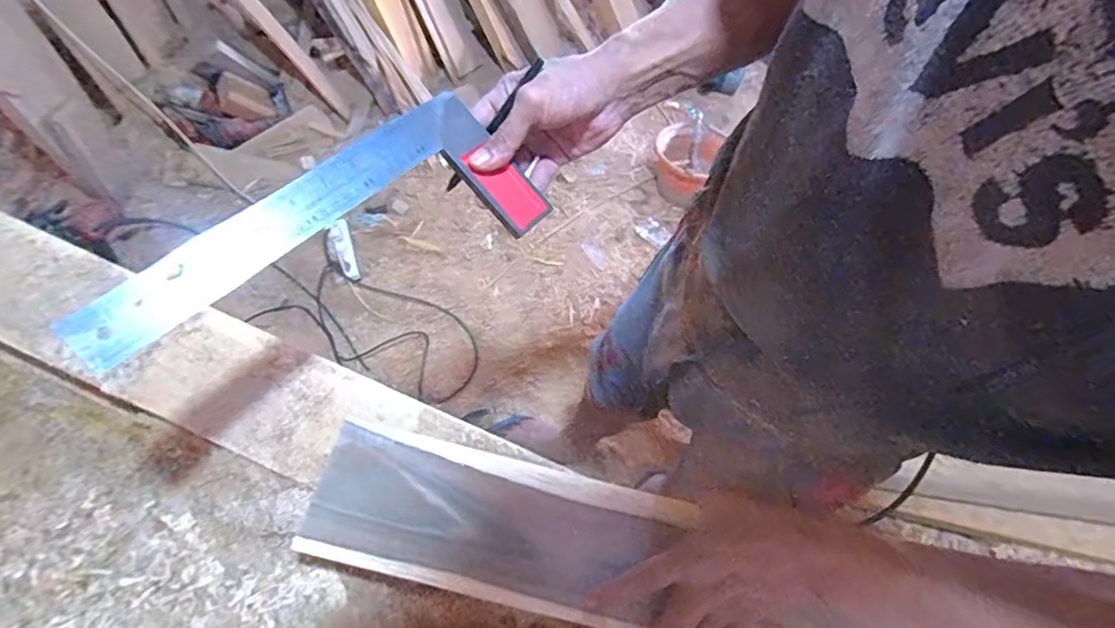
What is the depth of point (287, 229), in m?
0.386
